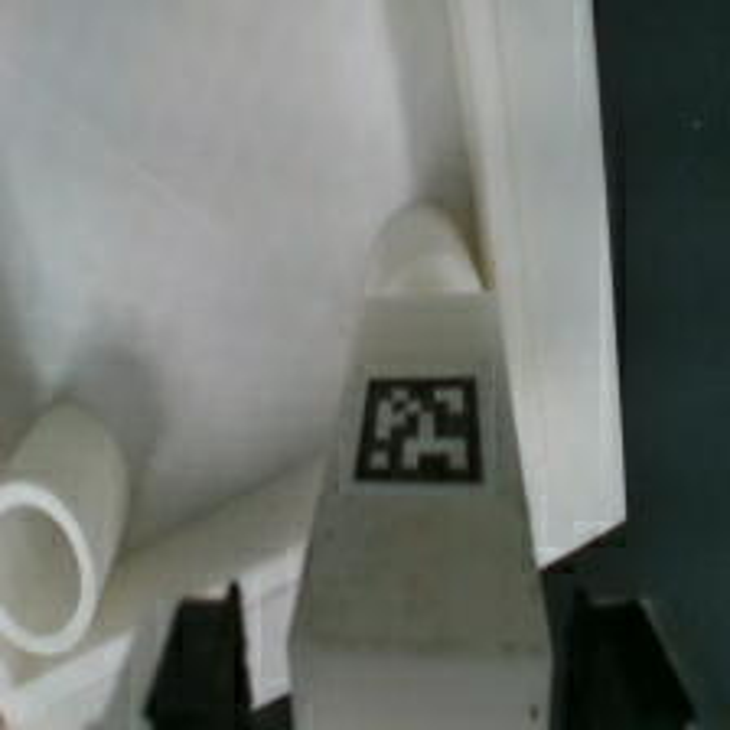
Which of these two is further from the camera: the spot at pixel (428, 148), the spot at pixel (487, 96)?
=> the spot at pixel (428, 148)
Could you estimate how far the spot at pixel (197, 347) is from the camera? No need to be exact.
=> 15 cm
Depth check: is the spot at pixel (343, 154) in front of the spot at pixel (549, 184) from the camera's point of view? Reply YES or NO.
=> NO
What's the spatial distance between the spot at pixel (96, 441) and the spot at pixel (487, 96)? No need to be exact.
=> 12 cm
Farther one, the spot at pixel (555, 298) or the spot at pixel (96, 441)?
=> the spot at pixel (96, 441)
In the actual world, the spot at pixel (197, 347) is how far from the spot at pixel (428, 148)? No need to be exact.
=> 8 cm
